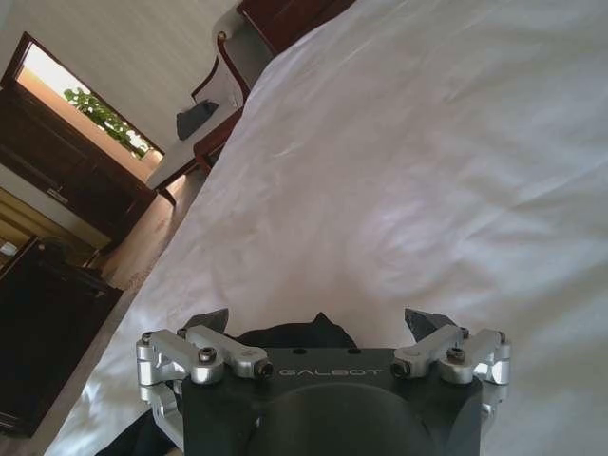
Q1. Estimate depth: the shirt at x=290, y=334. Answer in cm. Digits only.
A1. 34.7

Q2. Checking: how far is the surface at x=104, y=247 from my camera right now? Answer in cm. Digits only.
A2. 465.9

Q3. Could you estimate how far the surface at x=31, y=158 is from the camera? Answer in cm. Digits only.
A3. 409.7

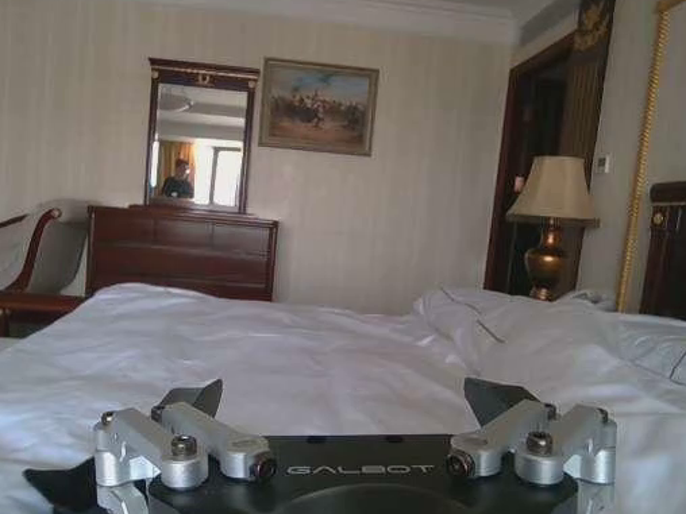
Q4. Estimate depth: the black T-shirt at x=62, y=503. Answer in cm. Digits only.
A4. 48.0

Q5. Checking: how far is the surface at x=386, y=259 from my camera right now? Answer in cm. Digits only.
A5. 384.2

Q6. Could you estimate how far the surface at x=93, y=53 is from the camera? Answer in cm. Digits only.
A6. 346.3

